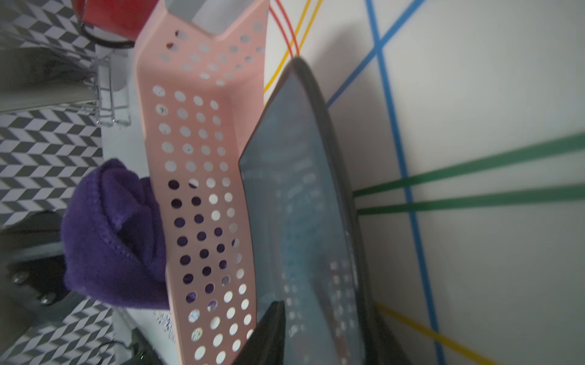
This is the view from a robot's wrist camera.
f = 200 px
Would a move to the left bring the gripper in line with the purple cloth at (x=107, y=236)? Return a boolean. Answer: true
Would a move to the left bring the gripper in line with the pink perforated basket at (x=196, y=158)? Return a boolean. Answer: true
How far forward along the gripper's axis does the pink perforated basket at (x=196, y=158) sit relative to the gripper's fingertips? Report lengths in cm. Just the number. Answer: 10.8
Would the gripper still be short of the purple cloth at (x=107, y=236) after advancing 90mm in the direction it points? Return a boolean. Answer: false
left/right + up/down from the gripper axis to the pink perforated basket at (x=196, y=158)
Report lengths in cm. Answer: 9.6 left and 3.0 up
